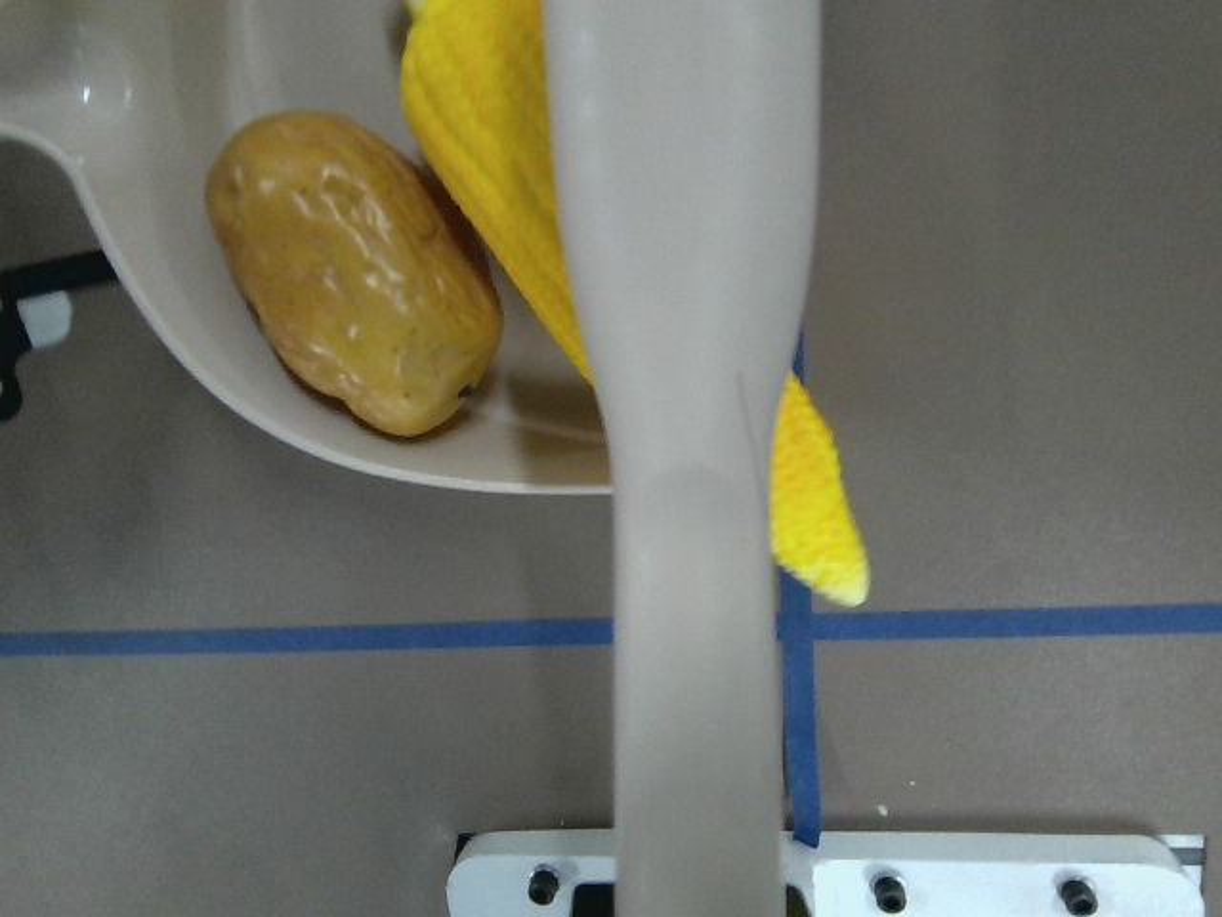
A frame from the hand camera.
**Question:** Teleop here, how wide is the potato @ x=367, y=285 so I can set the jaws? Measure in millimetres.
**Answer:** about 58 millimetres

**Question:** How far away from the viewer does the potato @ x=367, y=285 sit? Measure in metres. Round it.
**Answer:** about 0.22 metres

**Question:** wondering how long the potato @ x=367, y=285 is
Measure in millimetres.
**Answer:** about 88 millimetres

